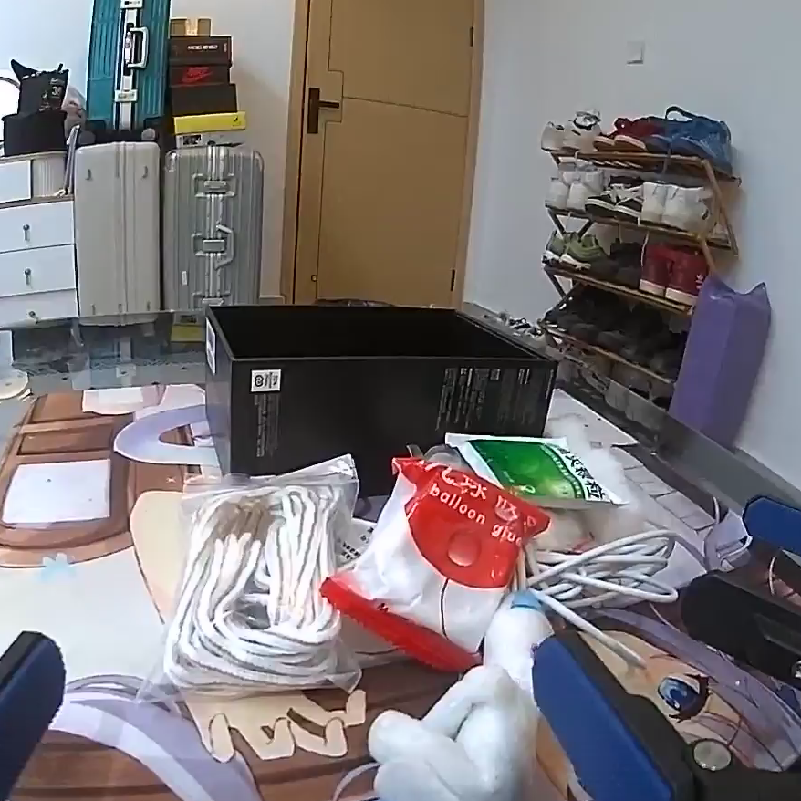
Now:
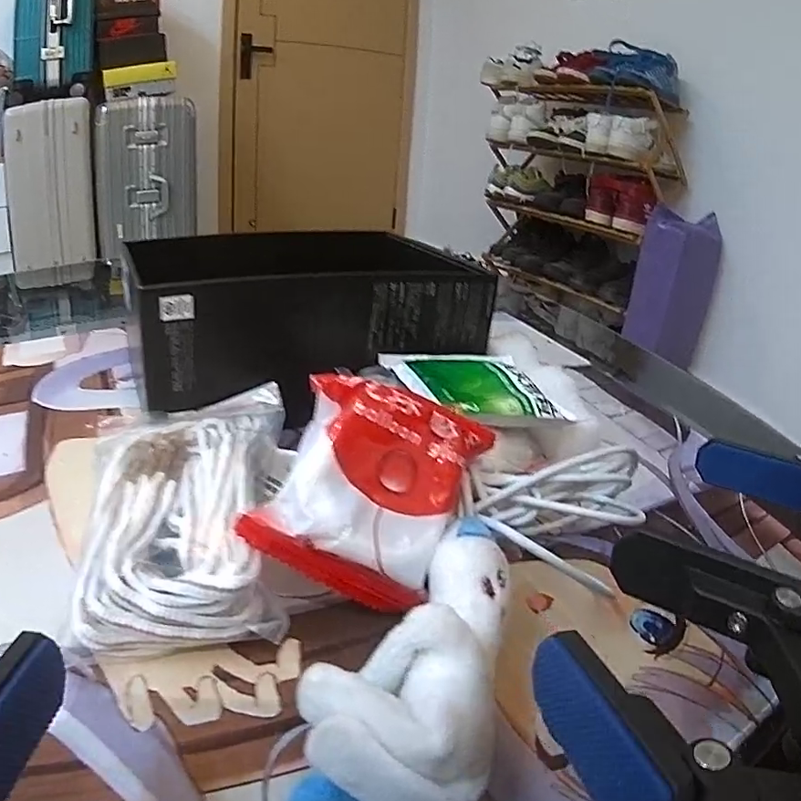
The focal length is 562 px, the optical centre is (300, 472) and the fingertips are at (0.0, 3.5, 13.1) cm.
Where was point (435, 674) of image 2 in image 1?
[488, 724]
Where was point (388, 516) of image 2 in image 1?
[454, 587]
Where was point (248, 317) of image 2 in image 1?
[329, 393]
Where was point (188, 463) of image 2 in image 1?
[273, 526]
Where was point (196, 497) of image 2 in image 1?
[283, 559]
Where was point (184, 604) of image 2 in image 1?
[271, 653]
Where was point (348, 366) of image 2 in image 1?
[419, 444]
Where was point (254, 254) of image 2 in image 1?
[332, 327]
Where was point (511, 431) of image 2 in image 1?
[563, 513]
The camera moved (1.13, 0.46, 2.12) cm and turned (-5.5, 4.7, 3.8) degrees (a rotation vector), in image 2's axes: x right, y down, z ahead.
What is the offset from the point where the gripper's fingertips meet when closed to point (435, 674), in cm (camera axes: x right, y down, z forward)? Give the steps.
Same point in image 1: (488, 724)
Lens distortion: too large to triangulate
Estimated depth ~ 11.3 cm
Right of the camera ~ 2.9 cm
Down from the camera ~ 4.4 cm
From the fingertips = (right, down, depth) - fingertips = (2.9, 4.4, 11.3) - (0.0, 3.5, 13.1) = (2.9, 0.9, -1.8) cm
If I closed now, would that point be between the fingertips? maybe
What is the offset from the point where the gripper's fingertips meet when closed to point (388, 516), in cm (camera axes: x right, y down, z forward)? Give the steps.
Same point in image 1: (454, 587)
Lens distortion: too large to triangulate
Estimated depth ~ 15.3 cm
Right of the camera = (x - centre x) * depth / focal length = (388 - 300) * 15.3 / 562 = 2.4 cm
Down from the camera = (y - centre y) * depth / focal length = (516 - 472) * 15.3 / 562 = 1.2 cm
From the fingertips = (right, down, depth) - fingertips = (2.4, 1.2, 15.3) - (0.0, 3.5, 13.1) = (2.4, -2.3, 2.2) cm
If I closed now, would that point be between the fingertips? no
